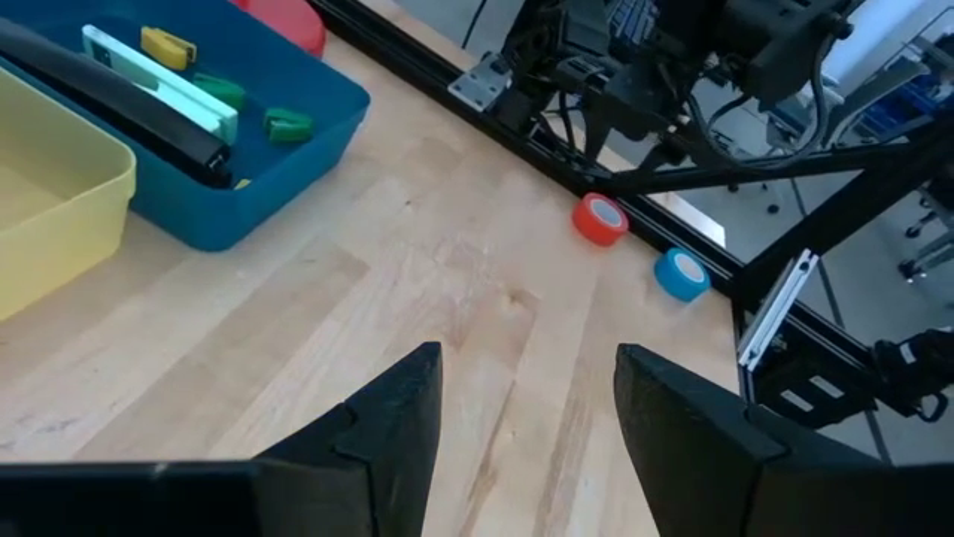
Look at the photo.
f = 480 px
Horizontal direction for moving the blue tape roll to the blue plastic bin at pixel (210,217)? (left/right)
Left.
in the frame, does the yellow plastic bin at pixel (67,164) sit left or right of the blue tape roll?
Left.
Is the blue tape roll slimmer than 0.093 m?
Yes.
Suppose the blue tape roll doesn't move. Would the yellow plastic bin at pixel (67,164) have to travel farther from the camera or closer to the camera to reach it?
Farther.
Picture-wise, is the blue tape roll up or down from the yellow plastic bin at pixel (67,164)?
Down.
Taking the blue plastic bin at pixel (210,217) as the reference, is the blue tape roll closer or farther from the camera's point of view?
Farther.
